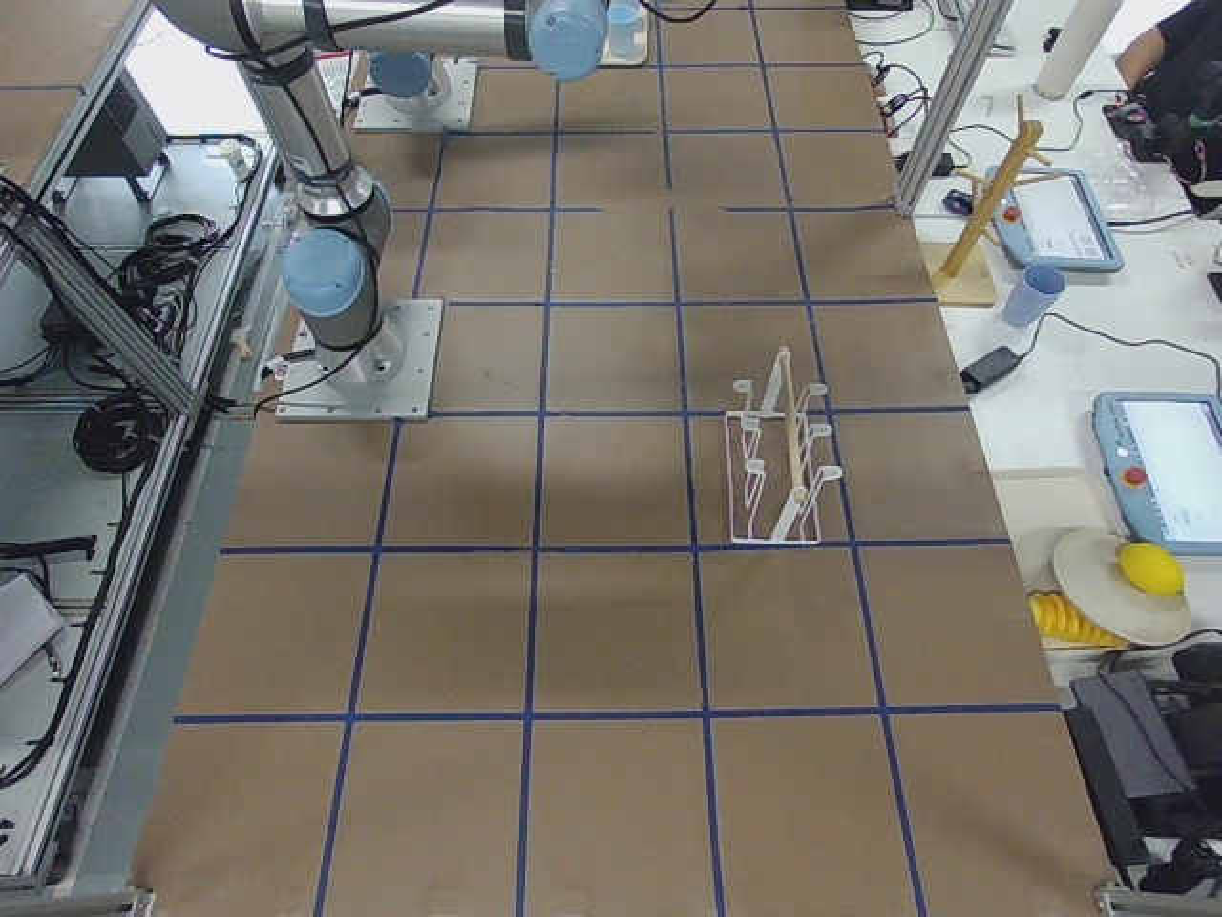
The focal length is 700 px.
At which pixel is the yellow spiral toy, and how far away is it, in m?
(1054, 618), 1.042 m
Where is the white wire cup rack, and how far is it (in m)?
(776, 478), 1.115 m
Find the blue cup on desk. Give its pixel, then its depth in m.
(1039, 285), 1.310 m
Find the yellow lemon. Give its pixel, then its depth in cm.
(1150, 566), 104.2 cm
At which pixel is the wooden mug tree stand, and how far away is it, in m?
(961, 270), 1.407 m
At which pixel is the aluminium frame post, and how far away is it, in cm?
(980, 39), 110.0 cm
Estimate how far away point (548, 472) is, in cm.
112.8
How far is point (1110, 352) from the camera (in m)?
1.329
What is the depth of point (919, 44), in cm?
183.3
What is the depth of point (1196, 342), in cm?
134.3
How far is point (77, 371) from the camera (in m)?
2.033
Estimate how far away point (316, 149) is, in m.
0.979
